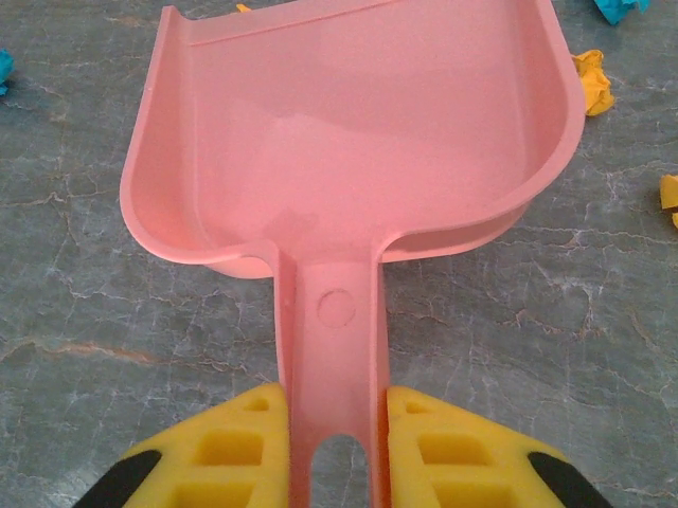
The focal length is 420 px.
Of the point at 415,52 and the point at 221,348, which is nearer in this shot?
the point at 415,52

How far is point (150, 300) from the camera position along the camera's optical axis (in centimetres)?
22.9

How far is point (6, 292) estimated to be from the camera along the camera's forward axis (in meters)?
0.238

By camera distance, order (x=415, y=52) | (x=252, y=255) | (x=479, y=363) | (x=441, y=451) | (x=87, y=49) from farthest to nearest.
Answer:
(x=87, y=49) > (x=479, y=363) > (x=415, y=52) > (x=252, y=255) > (x=441, y=451)

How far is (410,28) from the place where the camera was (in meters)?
0.158

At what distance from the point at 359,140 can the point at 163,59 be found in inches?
3.30

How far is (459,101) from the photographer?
0.472 ft

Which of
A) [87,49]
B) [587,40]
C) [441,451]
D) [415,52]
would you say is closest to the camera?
[441,451]

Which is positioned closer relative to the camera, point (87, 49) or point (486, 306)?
point (486, 306)

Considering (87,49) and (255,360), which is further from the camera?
(87,49)

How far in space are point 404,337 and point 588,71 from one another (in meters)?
0.194

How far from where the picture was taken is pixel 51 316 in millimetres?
229

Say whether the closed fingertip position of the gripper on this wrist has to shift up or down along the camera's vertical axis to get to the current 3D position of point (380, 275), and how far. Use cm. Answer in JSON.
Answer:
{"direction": "up", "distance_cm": 2.9}

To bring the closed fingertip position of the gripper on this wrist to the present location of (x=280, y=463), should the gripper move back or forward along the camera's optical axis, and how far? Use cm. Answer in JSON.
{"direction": "back", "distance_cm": 3.2}

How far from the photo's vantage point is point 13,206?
0.263 meters

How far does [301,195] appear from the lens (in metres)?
0.149

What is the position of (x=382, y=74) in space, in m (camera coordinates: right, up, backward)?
(0.015, 0.066, -0.155)

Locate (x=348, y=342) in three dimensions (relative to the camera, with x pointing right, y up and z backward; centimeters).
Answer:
(0.1, -2.2, -9.8)

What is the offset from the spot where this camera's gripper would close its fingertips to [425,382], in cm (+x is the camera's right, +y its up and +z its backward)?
(3.9, -2.8, -10.6)

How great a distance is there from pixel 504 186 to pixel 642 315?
13.1 cm

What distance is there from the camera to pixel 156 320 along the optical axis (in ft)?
0.734

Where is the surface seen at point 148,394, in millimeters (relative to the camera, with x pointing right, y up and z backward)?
(-98, -73, -208)

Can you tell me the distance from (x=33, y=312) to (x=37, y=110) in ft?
0.517

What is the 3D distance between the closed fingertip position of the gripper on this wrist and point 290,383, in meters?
0.013

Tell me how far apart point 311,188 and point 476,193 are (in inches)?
2.22

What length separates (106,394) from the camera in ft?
0.687

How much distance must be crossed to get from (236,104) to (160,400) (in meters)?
0.148
